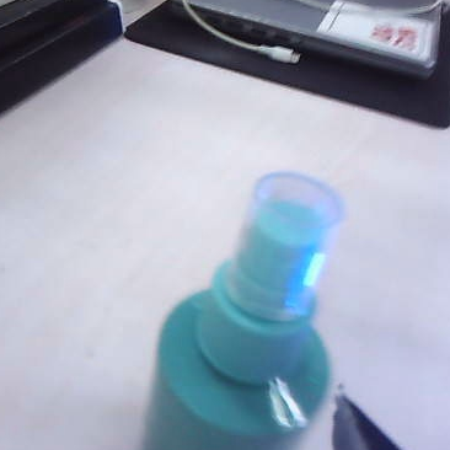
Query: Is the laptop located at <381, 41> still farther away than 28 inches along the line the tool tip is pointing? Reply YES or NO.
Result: NO.
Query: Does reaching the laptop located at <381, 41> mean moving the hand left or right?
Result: right
